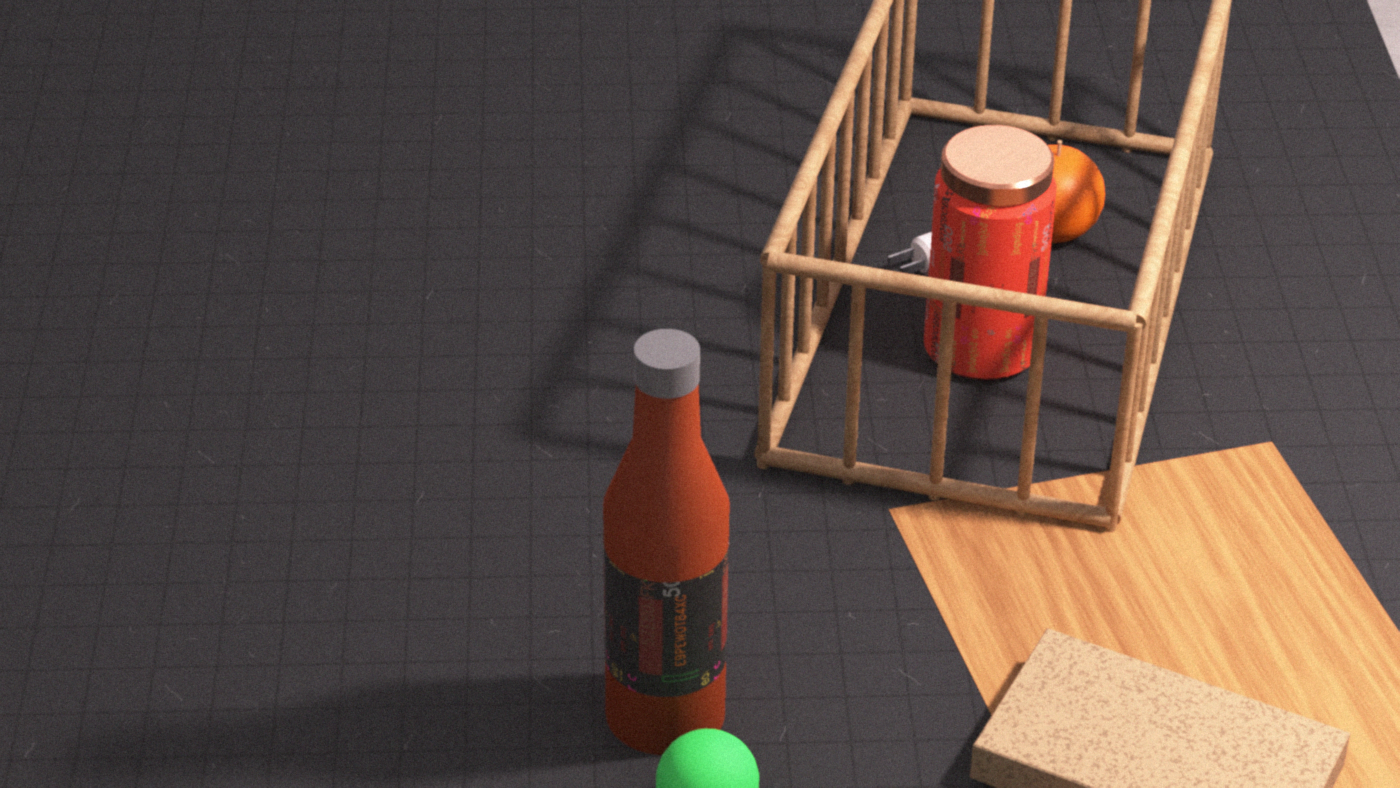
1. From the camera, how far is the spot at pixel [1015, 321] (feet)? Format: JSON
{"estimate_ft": 5.6}
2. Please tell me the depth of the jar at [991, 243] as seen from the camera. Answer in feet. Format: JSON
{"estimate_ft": 5.4}
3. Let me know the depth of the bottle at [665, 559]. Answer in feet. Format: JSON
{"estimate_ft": 4.6}
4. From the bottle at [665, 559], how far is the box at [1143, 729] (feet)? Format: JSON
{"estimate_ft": 0.8}
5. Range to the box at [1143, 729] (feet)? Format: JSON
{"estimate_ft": 4.8}
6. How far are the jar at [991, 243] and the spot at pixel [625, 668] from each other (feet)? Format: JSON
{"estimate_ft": 1.2}
